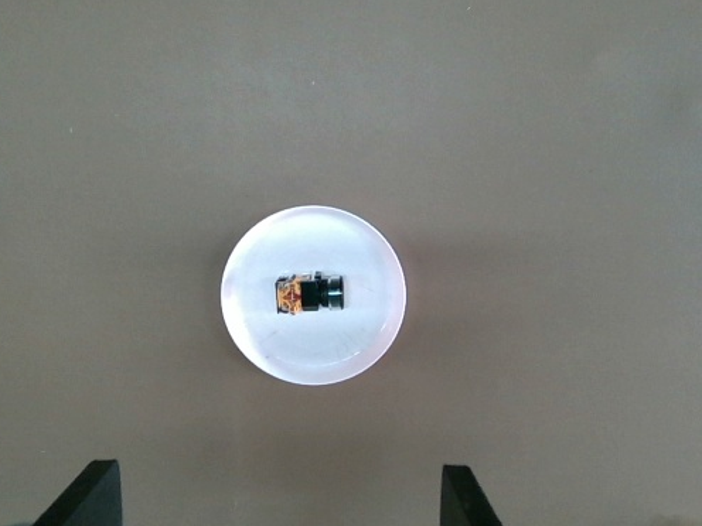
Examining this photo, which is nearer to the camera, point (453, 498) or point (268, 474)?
point (453, 498)

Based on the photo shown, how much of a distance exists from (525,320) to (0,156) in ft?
1.818

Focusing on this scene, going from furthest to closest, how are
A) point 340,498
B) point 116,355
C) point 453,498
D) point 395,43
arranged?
point 340,498 → point 116,355 → point 395,43 → point 453,498

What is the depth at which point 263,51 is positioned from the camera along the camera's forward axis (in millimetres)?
519

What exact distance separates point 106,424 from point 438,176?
43.8 centimetres

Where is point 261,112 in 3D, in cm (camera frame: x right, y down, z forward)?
(-8.7, -14.5, 52.8)

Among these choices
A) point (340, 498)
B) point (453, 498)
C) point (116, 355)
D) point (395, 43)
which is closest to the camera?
point (453, 498)

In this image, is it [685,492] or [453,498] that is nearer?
[453,498]

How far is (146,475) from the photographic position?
58.6 cm

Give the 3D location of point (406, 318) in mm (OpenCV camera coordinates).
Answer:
(57, 58, 570)

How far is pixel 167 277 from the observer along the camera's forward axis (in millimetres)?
551

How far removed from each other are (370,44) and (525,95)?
157 mm

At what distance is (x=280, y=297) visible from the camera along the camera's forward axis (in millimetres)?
531

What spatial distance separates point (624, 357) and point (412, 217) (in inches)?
10.74

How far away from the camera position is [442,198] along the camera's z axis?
551mm

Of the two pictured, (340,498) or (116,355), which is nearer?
(116,355)

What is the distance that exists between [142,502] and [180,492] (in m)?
0.046

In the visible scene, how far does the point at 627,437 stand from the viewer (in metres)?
0.605

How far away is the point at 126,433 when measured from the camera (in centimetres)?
57.7

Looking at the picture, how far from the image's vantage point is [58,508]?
119 millimetres

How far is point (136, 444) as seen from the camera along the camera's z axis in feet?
1.901

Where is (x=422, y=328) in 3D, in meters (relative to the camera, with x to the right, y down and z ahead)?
(0.073, 0.069, 0.572)

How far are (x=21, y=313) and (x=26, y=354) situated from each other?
0.045 metres
